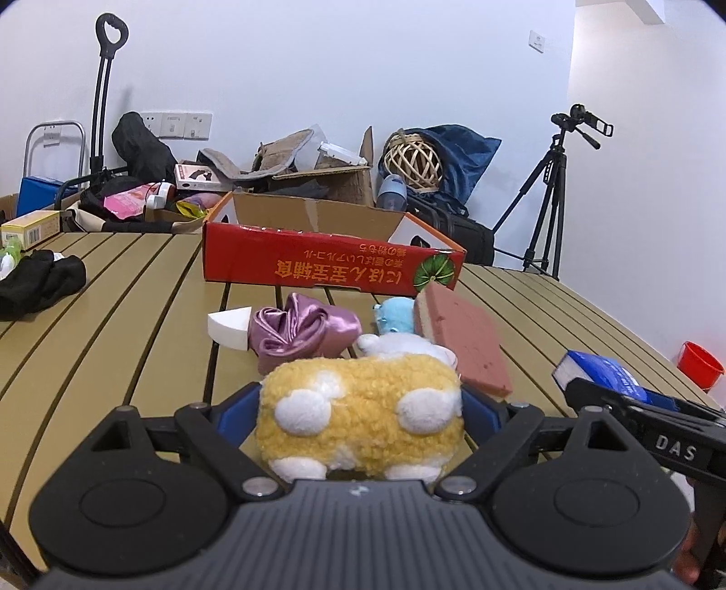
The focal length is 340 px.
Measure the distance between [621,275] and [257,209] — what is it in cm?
161.5

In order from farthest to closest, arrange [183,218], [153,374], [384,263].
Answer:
[183,218] > [384,263] > [153,374]

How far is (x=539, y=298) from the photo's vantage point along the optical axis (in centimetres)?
56.7

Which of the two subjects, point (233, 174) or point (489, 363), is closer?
point (489, 363)

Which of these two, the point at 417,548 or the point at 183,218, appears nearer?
the point at 417,548

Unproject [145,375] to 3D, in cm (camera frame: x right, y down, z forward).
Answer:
(-16.3, 5.4, 21.5)

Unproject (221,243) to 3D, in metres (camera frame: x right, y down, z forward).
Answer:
(-0.158, -0.068, 0.357)

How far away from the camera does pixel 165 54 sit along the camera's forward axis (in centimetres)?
74.4

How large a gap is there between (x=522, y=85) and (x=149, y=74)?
1.426 metres

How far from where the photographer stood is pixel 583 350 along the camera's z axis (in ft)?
1.324

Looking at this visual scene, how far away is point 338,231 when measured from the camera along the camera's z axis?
2.032 ft

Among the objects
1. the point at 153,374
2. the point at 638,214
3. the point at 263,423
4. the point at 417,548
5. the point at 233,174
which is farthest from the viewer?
the point at 638,214

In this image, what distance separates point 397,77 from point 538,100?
26.35 inches

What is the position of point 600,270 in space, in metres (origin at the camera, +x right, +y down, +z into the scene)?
(1.220, -0.171, 1.405)

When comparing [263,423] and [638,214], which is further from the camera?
[638,214]

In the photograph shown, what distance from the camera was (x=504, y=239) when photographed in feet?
4.561

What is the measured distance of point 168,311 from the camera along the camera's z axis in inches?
11.95

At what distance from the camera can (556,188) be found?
3.248 ft

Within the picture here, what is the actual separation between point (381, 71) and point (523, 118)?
2.128 feet

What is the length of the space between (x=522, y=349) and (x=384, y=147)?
0.906m

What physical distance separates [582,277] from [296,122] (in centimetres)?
155.2

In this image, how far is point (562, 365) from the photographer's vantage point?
0.195 meters

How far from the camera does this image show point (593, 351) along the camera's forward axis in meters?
0.409
